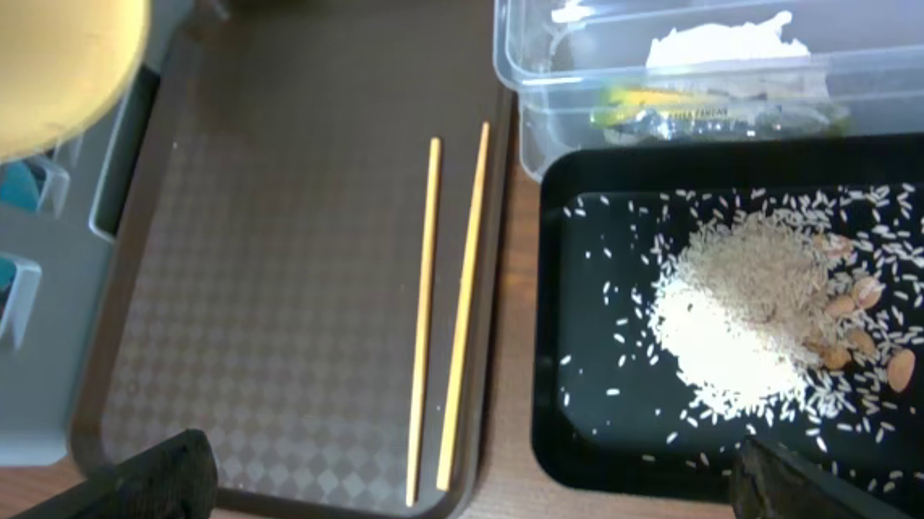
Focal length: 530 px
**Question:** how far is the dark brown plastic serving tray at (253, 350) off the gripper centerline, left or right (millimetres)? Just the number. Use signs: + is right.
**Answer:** -150

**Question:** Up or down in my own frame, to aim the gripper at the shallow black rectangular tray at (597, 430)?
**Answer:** down

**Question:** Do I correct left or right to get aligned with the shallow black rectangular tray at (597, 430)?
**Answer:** right

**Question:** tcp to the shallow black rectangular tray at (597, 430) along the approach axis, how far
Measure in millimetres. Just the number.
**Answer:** 166

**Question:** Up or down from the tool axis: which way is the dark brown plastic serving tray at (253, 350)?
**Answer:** down

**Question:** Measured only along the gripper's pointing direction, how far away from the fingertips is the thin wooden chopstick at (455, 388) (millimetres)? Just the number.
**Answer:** 193

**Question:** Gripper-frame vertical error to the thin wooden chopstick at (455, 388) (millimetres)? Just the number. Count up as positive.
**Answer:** -116

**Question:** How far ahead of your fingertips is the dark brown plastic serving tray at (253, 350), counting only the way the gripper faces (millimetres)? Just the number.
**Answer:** 241

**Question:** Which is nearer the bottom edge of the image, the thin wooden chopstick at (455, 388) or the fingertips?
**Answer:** the fingertips

